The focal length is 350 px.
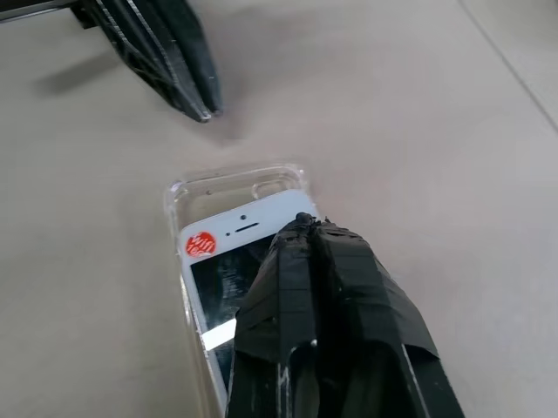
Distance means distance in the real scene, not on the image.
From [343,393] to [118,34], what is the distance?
0.460ft

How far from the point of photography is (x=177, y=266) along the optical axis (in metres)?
0.131

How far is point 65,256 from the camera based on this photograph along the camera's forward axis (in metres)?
0.126

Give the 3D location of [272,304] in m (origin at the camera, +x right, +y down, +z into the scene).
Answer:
(0.000, 0.017, 0.061)

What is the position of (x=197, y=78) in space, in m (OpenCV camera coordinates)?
(-0.030, -0.051, 0.135)

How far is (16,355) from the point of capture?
0.362 feet

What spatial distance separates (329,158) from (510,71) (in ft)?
0.415

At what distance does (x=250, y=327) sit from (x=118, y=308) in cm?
8.1

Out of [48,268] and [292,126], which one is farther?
[292,126]

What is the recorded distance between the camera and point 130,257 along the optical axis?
129mm

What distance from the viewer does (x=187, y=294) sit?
4.96 inches

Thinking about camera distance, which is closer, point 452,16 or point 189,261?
point 189,261

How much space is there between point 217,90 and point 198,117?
14 millimetres

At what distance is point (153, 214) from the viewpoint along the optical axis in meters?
0.137

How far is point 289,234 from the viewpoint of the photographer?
8.4 centimetres

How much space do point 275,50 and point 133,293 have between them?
13.6 cm

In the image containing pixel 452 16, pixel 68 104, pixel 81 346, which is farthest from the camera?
pixel 452 16

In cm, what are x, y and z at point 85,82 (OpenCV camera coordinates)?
(-8.7, -5.8, 15.6)

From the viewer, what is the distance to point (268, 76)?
17.1 centimetres

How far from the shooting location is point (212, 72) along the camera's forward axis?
13.6 cm

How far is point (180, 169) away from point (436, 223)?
0.114m

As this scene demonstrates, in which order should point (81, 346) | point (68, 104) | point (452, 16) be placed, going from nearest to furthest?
point (81, 346) < point (68, 104) < point (452, 16)

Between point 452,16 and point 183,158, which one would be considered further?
point 452,16
